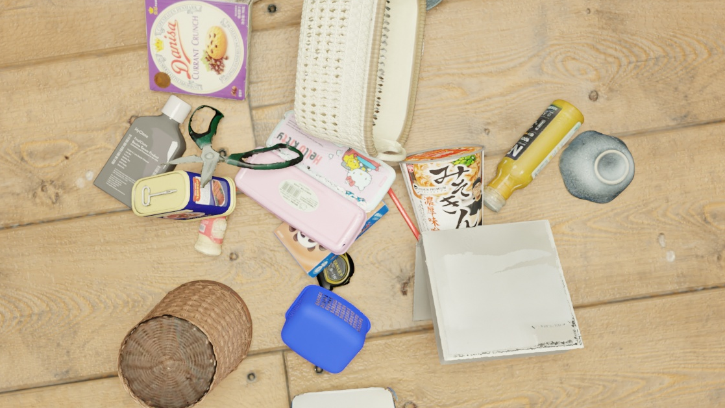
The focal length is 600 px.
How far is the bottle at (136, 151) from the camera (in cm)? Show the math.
Edges: (182, 99), (117, 199)
Real size: about 17.7 cm
Apparent size = sqrt((182 - 117)^2 + (199 - 99)^2) = 119 px
Distance = focal length * real size / apparent size = 600 * 17.7 / 119 = 89.2 cm
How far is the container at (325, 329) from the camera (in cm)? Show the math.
Edges: (290, 306), (359, 352)
Real size: about 11.9 cm
Apparent size = sqrt((359 - 290)^2 + (352 - 306)^2) = 83 px
Distance = focal length * real size / apparent size = 600 * 11.9 / 83 = 86.0 cm
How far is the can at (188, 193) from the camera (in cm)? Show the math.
Edges: (131, 195), (236, 195)
Real size: about 14.6 cm
Apparent size = 236 - 131 = 105 px
Distance = focal length * real size / apparent size = 600 * 14.6 / 105 = 83.4 cm
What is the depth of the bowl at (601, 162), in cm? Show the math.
Edges: (559, 166), (634, 166)
Real size: about 11.1 cm
Apparent size = 634 - 559 = 75 px
Distance = focal length * real size / apparent size = 600 * 11.1 / 75 = 88.8 cm
